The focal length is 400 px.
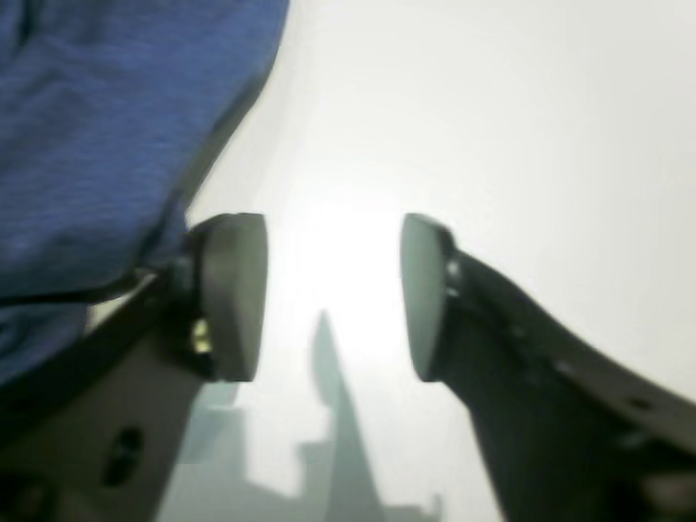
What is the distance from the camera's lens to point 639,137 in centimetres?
24.8

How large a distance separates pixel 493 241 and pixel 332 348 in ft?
0.347

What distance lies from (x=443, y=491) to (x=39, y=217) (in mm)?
216

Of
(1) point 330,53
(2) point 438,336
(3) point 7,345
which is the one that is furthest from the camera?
(1) point 330,53

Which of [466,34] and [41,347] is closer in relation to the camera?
[41,347]

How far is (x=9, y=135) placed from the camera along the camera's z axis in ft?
0.575

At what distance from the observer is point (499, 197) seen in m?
0.225

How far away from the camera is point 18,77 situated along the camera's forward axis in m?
0.188

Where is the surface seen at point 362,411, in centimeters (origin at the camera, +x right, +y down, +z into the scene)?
(0.7, 7.3, 19.2)

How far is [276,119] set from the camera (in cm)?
21.5

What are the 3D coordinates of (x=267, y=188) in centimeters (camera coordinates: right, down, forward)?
(-4.2, -3.8, 20.7)

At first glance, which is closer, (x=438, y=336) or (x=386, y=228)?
(x=438, y=336)

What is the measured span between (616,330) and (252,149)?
22.2 cm

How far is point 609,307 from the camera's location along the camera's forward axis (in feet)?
0.726

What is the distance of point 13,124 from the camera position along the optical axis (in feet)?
0.582

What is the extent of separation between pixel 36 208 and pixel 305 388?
0.140 meters

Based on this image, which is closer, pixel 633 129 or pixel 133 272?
pixel 133 272

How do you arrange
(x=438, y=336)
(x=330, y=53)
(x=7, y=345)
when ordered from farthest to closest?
(x=330, y=53), (x=7, y=345), (x=438, y=336)

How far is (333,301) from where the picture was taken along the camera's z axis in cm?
20.1

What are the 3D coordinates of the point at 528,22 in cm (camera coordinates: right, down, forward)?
(11.6, -15.2, 25.2)

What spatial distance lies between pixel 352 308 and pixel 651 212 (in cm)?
19.2

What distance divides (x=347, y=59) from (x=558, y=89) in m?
0.133

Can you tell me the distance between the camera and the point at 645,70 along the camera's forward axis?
25.9cm
